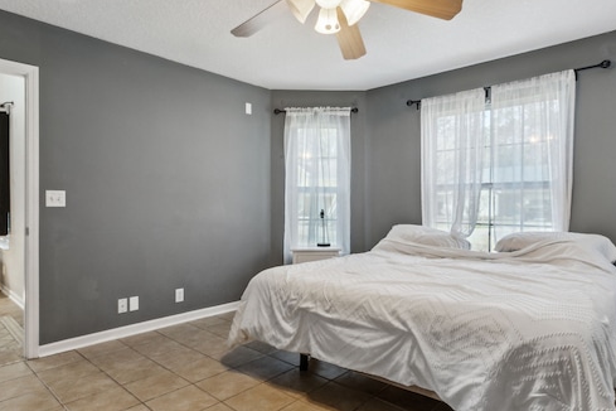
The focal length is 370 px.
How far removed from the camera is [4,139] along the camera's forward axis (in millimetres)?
4276

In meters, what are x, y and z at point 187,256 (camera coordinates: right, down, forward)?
(-1.20, 0.51, 3.71)

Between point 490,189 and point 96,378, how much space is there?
3529 millimetres

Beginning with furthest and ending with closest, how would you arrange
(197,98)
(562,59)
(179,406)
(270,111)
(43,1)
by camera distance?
(270,111), (197,98), (562,59), (43,1), (179,406)

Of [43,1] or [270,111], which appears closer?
[43,1]

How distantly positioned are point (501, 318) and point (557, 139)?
2.25m

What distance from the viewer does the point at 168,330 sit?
3403mm

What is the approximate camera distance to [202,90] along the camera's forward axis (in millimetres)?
3826

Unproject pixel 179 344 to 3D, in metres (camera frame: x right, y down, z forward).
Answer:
(-1.05, 1.14, 3.06)

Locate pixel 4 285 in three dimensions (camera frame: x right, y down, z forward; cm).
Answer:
(-373, 98, 467)

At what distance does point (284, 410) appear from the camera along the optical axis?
6.81 feet

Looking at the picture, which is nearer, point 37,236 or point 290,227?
point 37,236

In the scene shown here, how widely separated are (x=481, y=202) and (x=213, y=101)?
9.53 feet

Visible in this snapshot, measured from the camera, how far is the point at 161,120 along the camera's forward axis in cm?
352

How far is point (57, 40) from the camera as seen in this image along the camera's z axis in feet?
9.55

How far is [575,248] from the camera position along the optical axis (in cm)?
254

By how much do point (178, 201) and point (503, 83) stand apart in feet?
10.7

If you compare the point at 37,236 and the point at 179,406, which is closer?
the point at 179,406

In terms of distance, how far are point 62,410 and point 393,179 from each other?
11.4ft

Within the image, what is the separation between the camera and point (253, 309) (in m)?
2.51

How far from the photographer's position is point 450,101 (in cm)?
373

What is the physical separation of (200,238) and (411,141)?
2.48m

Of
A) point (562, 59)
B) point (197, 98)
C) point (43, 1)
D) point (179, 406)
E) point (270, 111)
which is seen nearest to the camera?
point (179, 406)
